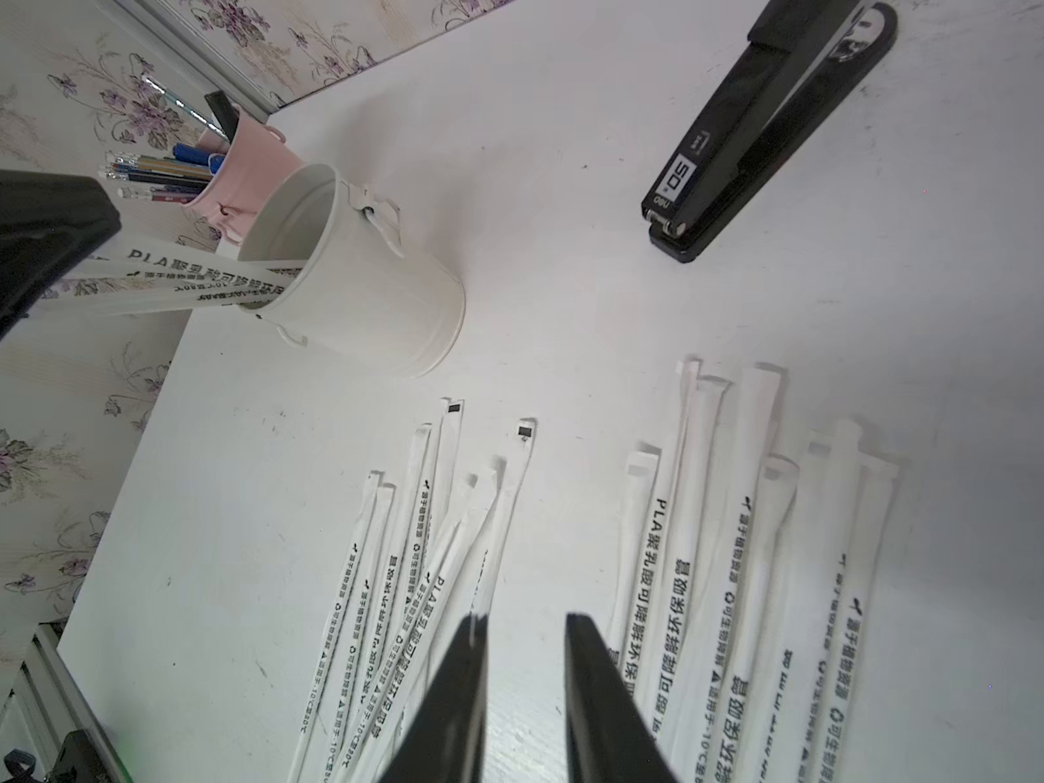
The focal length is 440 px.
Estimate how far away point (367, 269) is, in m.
0.25
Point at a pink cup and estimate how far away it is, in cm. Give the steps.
Location: (258, 167)
Edge pixels: (212, 225), (276, 129)
Apparent size = √((276 - 212)² + (225 - 129)²) = 115 px
Real size ≈ 9.6 cm
Distance = focal length · real size / apparent size = 440 · 9.6 / 115 = 36.7 cm
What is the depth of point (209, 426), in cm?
47.4
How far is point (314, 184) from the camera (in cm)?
27.6
